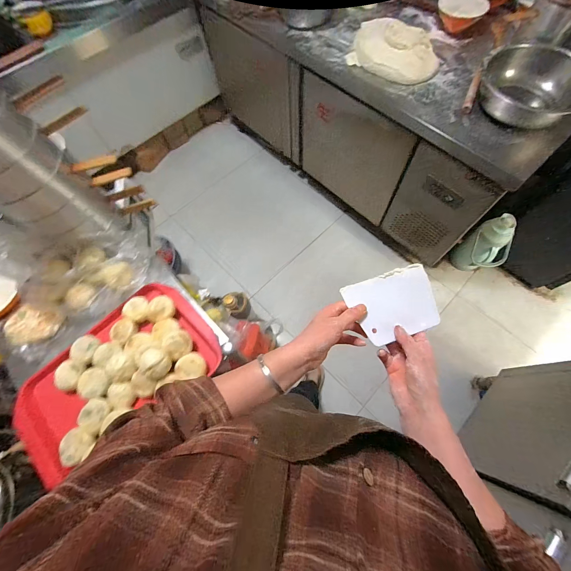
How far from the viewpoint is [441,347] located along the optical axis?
4.967 feet

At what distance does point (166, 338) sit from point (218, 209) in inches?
56.85

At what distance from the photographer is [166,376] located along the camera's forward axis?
58.9cm

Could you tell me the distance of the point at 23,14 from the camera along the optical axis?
127.8 cm

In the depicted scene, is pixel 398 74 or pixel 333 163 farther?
pixel 333 163

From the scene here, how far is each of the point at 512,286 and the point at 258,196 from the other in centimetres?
161.2

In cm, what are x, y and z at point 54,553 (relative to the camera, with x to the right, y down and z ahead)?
(-10.7, 12.5, 12.6)

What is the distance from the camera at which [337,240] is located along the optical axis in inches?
67.69

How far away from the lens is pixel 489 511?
288 millimetres

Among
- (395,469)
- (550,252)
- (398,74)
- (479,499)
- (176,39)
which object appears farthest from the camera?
(176,39)

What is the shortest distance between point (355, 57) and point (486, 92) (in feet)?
1.588

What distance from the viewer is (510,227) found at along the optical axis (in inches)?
48.82

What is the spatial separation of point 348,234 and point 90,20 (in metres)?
1.732

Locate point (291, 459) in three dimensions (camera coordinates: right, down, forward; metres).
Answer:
(0.004, 0.133, 0.207)

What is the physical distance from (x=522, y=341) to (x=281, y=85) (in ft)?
5.934

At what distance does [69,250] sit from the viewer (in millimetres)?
697

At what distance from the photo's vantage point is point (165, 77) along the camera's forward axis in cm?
168.7

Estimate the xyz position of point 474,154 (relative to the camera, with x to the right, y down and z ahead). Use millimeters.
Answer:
(648, -449, 929)

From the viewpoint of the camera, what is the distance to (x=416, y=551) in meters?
0.178

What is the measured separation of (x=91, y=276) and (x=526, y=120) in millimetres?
1469

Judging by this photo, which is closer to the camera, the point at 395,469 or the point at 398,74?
the point at 395,469

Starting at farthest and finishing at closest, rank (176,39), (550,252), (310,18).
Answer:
(176,39) → (550,252) → (310,18)

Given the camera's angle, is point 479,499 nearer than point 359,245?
Yes
